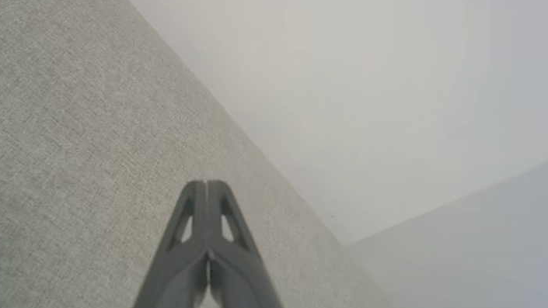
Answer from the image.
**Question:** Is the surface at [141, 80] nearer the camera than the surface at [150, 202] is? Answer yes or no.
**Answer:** no

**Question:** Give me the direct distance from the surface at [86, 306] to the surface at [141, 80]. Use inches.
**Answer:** 7.9 inches

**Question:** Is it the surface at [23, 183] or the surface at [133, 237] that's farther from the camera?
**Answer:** the surface at [133, 237]

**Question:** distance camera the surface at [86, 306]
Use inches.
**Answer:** 6.9 inches

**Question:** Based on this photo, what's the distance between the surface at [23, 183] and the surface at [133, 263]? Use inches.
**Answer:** 2.9 inches

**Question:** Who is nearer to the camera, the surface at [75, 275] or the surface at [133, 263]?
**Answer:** the surface at [75, 275]

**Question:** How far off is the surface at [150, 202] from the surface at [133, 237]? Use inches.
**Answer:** 1.4 inches

